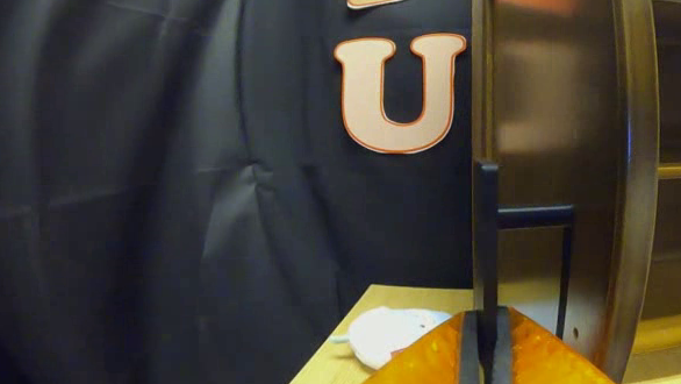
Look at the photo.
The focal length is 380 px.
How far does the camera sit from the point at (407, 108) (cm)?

about 79.3 cm

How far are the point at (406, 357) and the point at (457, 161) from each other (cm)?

about 72.2 cm

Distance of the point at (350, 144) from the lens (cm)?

about 88.6 cm

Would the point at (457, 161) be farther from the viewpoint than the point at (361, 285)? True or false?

false

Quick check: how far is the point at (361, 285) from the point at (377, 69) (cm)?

about 62.4 cm

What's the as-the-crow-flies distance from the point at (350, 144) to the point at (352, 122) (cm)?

about 6.1 cm

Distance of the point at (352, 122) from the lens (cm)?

about 85.8 cm

